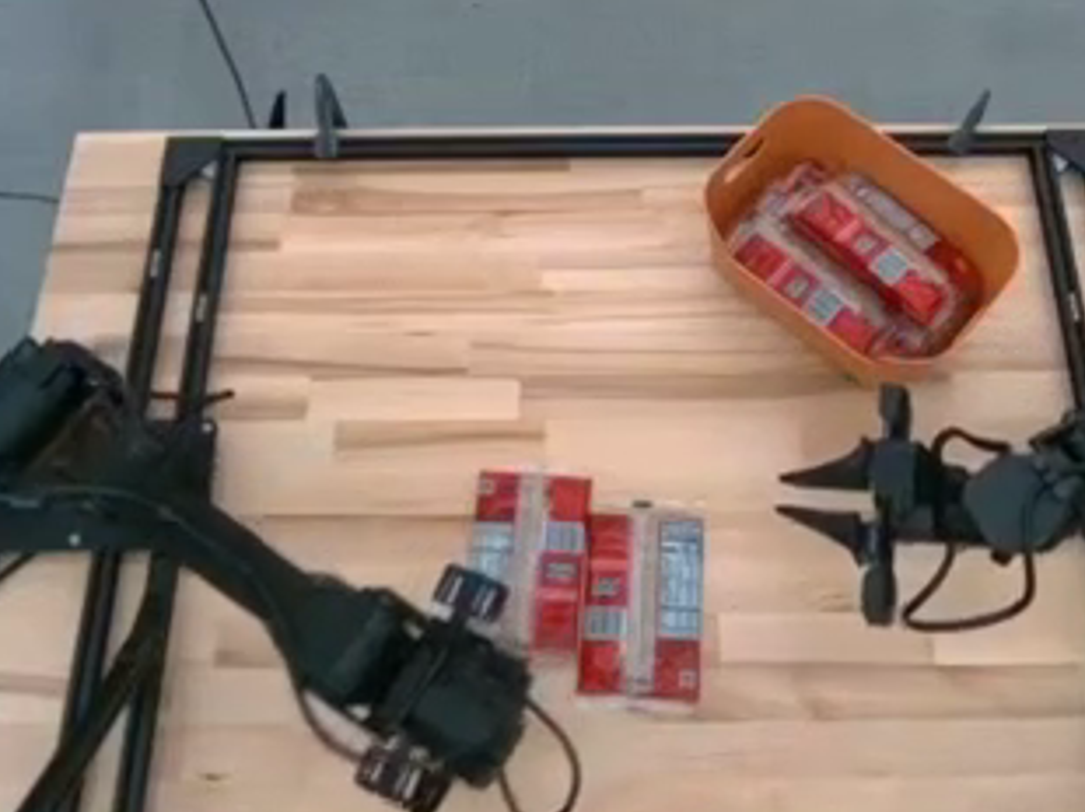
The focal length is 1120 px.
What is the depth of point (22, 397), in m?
0.659
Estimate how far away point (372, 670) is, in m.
0.704
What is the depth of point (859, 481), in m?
0.890
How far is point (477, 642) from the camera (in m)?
0.895
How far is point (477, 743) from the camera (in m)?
0.715
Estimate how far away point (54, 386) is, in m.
0.668
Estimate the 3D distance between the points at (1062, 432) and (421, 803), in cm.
55.0
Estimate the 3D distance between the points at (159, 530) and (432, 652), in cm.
20.0
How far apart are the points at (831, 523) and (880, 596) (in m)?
0.073
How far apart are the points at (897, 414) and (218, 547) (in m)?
0.499
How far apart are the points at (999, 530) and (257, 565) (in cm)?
47.6
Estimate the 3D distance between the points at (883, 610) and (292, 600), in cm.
41.0
